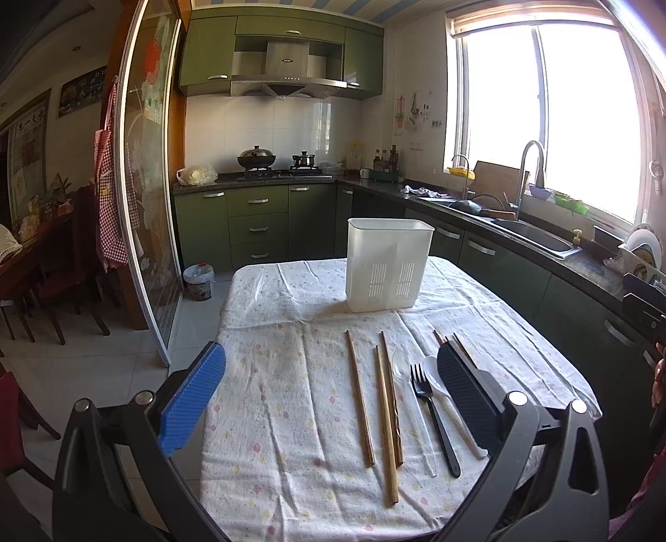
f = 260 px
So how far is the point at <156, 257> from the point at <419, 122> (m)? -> 2.07 metres
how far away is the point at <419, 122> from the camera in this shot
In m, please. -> 1.68 metres
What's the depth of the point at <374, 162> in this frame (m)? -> 2.06 metres
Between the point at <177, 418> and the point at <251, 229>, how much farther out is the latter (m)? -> 1.82 metres
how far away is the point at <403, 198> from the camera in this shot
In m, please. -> 1.22 metres
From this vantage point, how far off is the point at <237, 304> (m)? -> 0.46 metres
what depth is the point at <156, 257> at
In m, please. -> 1.21 metres
